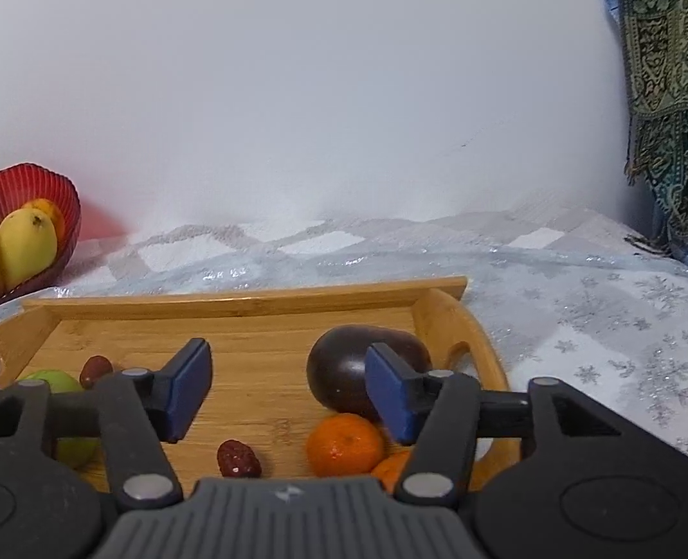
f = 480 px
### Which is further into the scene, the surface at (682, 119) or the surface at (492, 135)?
The surface at (492, 135).

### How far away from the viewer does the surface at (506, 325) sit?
0.343 meters.

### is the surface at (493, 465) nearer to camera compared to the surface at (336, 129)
Yep.

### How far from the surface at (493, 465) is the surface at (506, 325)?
0.168 meters.

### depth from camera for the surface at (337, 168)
0.583 meters.

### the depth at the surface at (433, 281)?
0.356 meters.

